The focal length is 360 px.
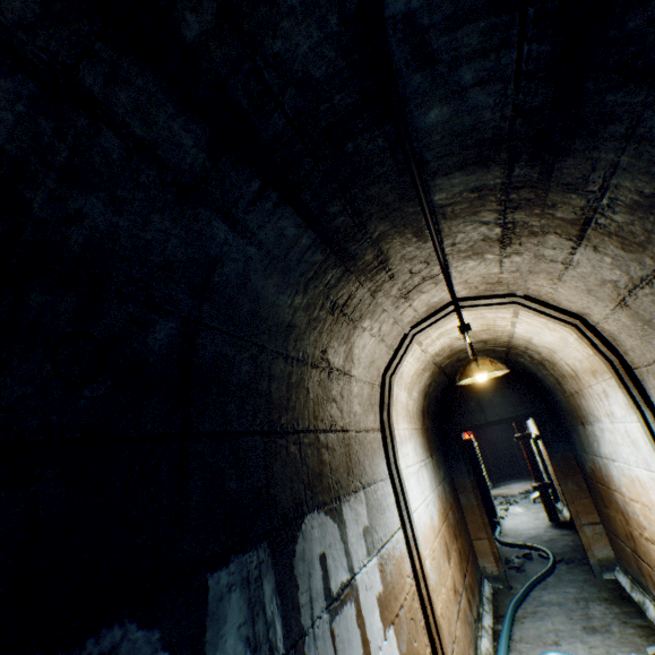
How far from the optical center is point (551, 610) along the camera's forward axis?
4.20 m

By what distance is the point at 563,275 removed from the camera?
2.08 metres

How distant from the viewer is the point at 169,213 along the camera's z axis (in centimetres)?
92

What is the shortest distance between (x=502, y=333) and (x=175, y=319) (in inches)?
141

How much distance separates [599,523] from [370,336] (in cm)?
489

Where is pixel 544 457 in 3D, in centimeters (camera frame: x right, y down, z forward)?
(519, 312, 864)

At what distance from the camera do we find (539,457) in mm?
8547

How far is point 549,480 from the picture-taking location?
8340 mm

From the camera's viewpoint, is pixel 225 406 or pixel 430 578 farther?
pixel 430 578

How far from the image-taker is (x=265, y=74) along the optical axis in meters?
0.89

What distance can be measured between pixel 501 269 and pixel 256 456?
187 centimetres

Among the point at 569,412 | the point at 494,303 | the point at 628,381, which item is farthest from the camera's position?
the point at 569,412

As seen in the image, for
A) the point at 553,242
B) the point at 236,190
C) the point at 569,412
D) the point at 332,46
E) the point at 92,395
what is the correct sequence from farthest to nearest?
1. the point at 569,412
2. the point at 553,242
3. the point at 236,190
4. the point at 332,46
5. the point at 92,395

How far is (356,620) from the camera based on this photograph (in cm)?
157

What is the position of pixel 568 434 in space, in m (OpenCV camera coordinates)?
(3.30, 1.48, 4.96)

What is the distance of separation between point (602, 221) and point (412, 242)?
0.79 m

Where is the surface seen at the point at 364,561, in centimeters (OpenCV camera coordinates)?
(19, 119, 183)

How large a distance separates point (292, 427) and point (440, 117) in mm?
1281

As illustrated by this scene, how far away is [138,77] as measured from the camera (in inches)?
29.2

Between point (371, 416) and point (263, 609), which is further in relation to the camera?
point (371, 416)

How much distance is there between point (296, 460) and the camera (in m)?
1.53

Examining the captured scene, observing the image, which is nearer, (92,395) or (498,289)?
(92,395)

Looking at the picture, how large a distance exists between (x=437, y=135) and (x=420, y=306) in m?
1.53
